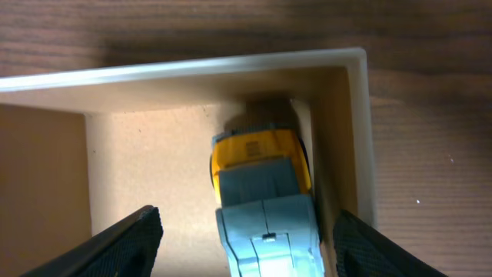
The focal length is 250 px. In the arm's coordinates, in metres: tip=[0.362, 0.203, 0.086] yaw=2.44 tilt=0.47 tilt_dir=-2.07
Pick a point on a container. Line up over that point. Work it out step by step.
Container: pixel (110, 128)
Going straight down, the gripper lands at: (247, 216)
Offset right in the image: about -0.118 m
Offset up in the image: about 0.045 m
Image right, in the arm's axes = (cos(yaw), sin(yaw)) = (cos(2.44), sin(2.44)) = (-0.764, 0.645)
Image up, in the arm's axes = (-sin(yaw), cos(yaw)) = (-0.645, -0.764)
Move = offset right * image right + offset up * image up = -0.118 * (-0.764, 0.645) + 0.045 * (-0.645, -0.764) = (0.061, -0.110) m
Goal = tip + move = (0.362, 0.203) + (0.061, -0.110) = (0.423, 0.093) m
Length of the move = sqrt(0.061^2 + (-0.110)^2) = 0.126 m
Lined up to begin with (within 0.02 m)? 0.126 >= 0.02, so no
